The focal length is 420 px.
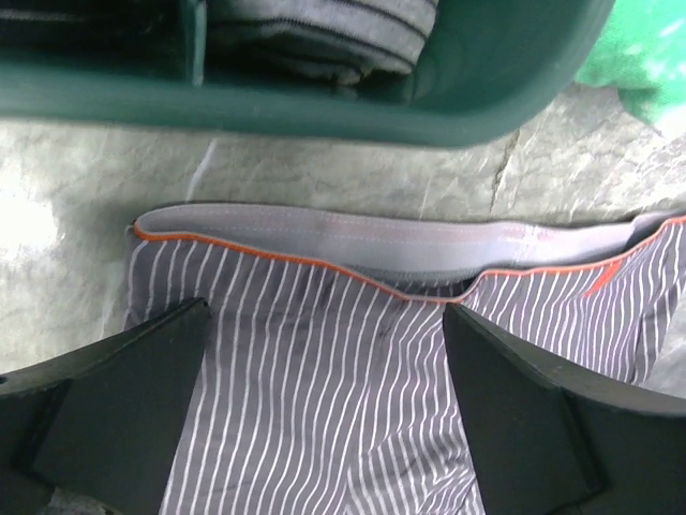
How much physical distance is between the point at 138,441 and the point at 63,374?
1.22 inches

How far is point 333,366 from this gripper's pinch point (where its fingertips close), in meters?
0.046

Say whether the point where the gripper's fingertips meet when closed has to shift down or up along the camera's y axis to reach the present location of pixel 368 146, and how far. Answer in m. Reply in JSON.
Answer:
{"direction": "up", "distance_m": 0.060}

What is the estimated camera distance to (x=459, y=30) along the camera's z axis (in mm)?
89

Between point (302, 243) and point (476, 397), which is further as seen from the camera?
point (302, 243)

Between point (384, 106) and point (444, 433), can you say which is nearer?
point (384, 106)

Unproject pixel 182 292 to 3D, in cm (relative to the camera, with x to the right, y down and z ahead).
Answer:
(-5.5, 1.1, 14.5)

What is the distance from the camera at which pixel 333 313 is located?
0.576 feet

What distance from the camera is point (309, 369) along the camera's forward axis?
18.2cm

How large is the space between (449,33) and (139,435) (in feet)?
0.384

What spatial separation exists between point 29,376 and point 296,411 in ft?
0.412

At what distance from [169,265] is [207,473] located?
0.102 metres

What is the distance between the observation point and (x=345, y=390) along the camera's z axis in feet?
0.632

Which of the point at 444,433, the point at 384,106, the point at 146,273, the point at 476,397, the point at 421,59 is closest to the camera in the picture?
the point at 384,106

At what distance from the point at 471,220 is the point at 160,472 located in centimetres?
14.9

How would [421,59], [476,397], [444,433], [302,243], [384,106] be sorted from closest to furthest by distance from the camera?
[384,106] → [421,59] → [476,397] → [302,243] → [444,433]

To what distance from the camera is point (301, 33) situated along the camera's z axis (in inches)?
2.86

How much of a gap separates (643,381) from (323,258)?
10.10 inches

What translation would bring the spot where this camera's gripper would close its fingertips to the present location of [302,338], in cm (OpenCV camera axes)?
(-1.0, 1.5, 2.6)

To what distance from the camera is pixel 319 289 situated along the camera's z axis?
16.8 centimetres

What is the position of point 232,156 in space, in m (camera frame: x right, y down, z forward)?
(-0.036, -0.034, 0.136)

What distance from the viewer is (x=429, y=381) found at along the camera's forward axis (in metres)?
0.208

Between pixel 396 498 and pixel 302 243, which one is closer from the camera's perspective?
pixel 302 243

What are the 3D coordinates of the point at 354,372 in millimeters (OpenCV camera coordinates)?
(6, 51, 190)

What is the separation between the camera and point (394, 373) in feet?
0.648

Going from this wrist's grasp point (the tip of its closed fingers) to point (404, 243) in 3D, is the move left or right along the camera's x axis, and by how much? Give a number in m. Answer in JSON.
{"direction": "right", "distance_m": 0.032}

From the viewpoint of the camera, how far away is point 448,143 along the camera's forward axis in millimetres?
66
